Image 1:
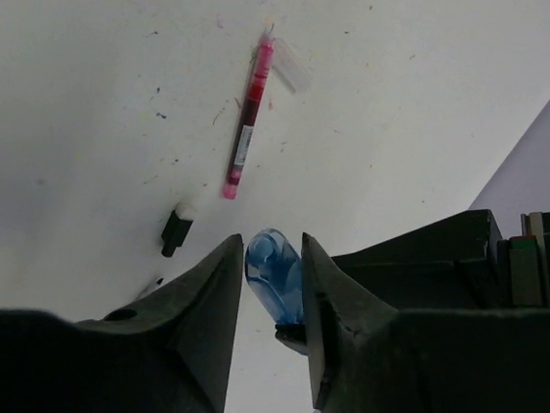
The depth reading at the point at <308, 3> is 24 cm.
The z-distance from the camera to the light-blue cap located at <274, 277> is 13 cm.
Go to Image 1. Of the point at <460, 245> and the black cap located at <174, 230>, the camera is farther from the black cap located at <174, 230>.
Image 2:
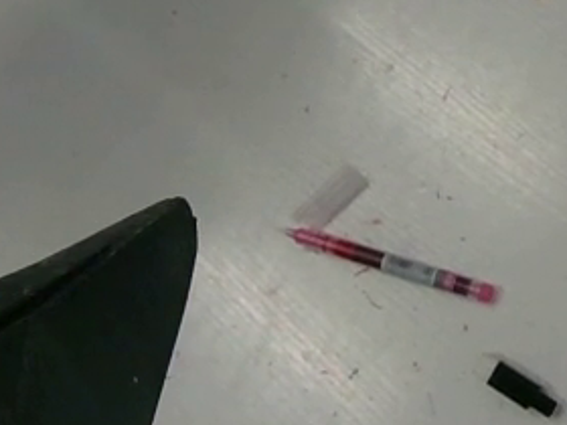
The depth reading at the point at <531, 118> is 40 cm.
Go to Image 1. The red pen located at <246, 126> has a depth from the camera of 26 cm.
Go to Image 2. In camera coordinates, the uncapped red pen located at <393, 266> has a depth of 41 cm.
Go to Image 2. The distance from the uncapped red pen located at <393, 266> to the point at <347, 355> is 5 cm.
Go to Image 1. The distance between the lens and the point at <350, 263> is 15 cm.
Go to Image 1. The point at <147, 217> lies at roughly 26 cm from the camera.
